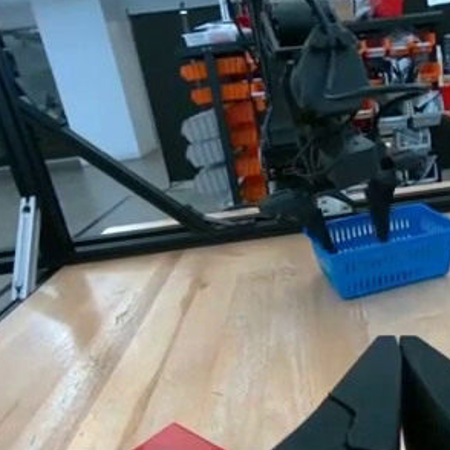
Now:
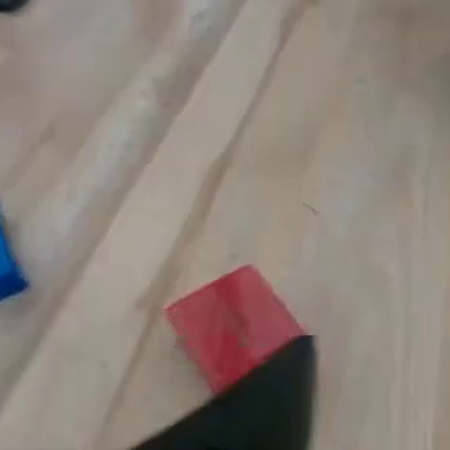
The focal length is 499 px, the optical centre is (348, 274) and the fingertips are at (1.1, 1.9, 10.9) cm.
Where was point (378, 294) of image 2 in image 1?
[274, 422]
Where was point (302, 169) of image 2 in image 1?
[207, 374]
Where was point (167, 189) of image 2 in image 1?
[110, 412]
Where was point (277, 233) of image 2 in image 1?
[195, 412]
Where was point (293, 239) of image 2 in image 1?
[206, 412]
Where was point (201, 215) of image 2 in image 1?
[137, 419]
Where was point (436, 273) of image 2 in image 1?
[313, 399]
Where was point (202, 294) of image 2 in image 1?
[142, 445]
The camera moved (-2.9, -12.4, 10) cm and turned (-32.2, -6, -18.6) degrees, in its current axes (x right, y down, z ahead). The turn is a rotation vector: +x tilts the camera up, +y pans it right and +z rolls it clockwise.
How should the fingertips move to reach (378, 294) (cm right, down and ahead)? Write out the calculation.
Same point in image 1: (274, 422)
Lens distortion: small
Without the rotation = (274, 422) rotated by (32.2, 6, 18.6) degrees = (330, 116)
Shift in y = 116 − 294 = -178 px
Pixels from centre = 116 − 274 = -158 px
Depth = (focal length × move down − pixels from centre × move ahead) ÷ shift = (499 × (-12.4) − (-158) × 10) ÷ (-178) = (-6187.6 − (-1580)) ÷ (-178) = -4607.6 ÷ (-178) = 25.9 cm
Right of the camera = (x − centre x) × depth ÷ focal length = (378 − 348) × 25.9 ÷ 499 = 1.6 cm
Down from the camera = (y − centre y) × depth ÷ focal length = (294 − 274) × 25.9 ÷ 499 = 1.0 cm
Offset = (right, down, depth) − fingertips = (1.6, 1.0, 25.9) − (1.1, 1.9, 10.9) = (0.5, -0.9, 15.0) cm
Would the fingertips close on that exact spot? no
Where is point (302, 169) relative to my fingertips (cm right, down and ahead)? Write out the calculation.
Same point in image 1: (207, 374)
Lens distortion: small
Without the rotation = (207, 374) rotated by (32.2, 6, 18.6) degrees = (277, 44)
Shift in y = 44 − 169 = -125 px
Pixels from centre = 44 − 274 = -230 px
Depth = (focal length × move down − pixels from centre × move ahead) ÷ shift = (499 × (-12.4) − (-230) × 10) ÷ (-125) = (-6187.6 − (-2300)) ÷ (-125) = -3887.6 ÷ (-125) = 31.1 cm
Right of the camera = (x − centre x) × depth ÷ focal length = (302 − 348) × 31.1 ÷ 499 = -2.9 cm
Down from the camera = (y − centre y) × depth ÷ focal length = (169 − 274) × 31.1 ÷ 499 = -6.5 cm
Offset = (right, down, depth) − fingertips = (-2.9, -6.5, 31.1) − (1.1, 1.9, 10.9) = (-4.0, -8.4, 20.2) cm
Would the fingertips close on that exact spot? no
